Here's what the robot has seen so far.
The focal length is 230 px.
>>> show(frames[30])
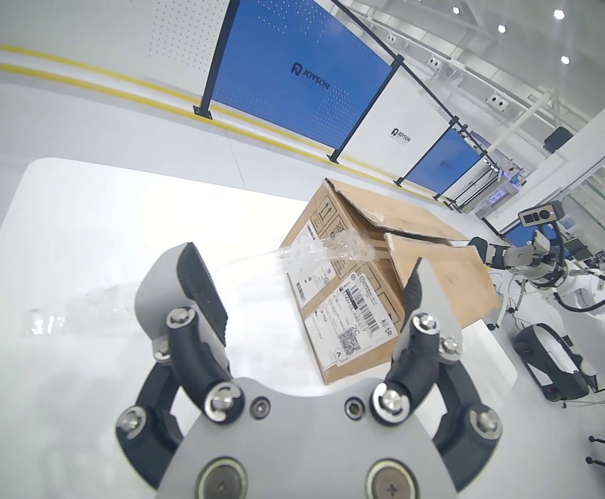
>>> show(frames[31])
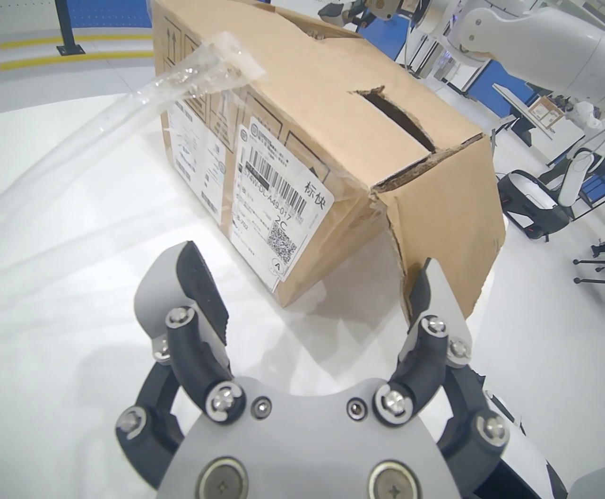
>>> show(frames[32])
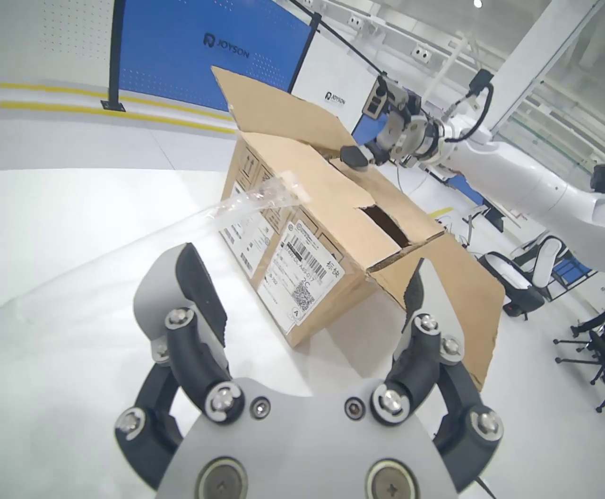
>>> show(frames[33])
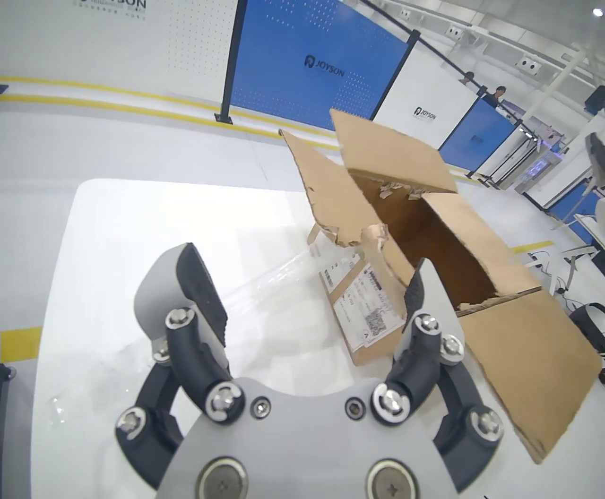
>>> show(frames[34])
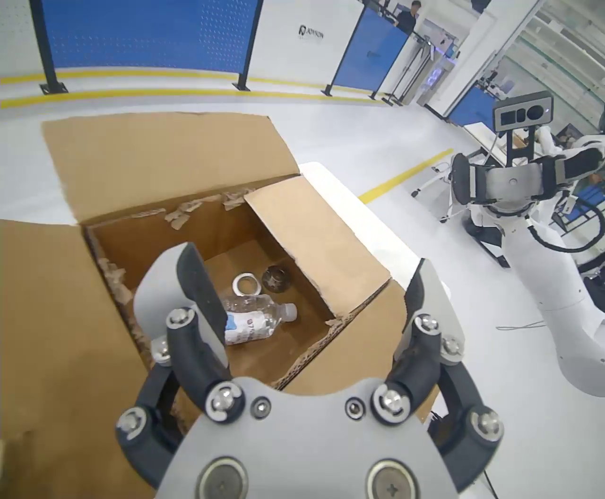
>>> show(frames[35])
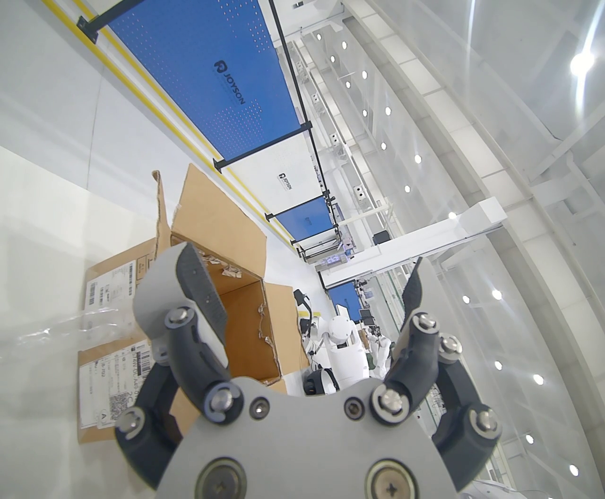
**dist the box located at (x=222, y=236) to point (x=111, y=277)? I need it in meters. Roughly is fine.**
0.2

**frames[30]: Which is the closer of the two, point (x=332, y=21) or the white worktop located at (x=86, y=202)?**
white worktop located at (x=86, y=202)

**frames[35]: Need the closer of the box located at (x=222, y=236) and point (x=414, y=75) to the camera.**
box located at (x=222, y=236)

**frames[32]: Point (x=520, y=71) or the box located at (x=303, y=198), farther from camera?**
point (x=520, y=71)

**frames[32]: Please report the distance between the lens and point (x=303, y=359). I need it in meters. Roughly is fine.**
0.3

